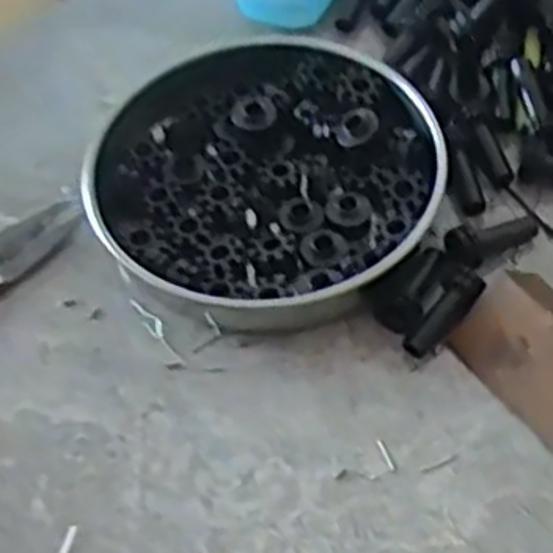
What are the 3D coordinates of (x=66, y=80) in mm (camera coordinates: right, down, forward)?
(-93, -87, 475)

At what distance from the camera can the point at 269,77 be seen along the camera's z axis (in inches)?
18.42

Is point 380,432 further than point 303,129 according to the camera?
No

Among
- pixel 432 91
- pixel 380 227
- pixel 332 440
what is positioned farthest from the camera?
pixel 432 91

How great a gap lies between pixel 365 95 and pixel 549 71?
8.6 centimetres

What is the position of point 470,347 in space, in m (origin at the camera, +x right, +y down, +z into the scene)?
(0.073, 0.027, 0.387)

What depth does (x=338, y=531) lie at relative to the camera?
0.36m

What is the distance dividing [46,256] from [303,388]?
0.13 metres

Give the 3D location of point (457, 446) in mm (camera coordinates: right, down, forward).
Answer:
(65, 61, 370)

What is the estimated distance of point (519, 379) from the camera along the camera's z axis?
377mm

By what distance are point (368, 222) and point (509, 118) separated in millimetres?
90

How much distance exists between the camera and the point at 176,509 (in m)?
0.36

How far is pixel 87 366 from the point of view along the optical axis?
0.41 metres

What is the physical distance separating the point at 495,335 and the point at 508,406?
28mm

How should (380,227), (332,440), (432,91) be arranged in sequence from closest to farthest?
(332,440) → (380,227) → (432,91)

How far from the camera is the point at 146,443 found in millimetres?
380

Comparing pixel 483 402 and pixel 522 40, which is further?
pixel 522 40

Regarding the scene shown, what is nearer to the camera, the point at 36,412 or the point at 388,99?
the point at 36,412

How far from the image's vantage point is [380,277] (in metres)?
0.39

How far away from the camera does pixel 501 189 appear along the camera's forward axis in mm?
439

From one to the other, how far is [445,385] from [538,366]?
36 millimetres

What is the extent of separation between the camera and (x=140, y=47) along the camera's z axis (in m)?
0.49

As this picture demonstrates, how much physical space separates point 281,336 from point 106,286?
75mm
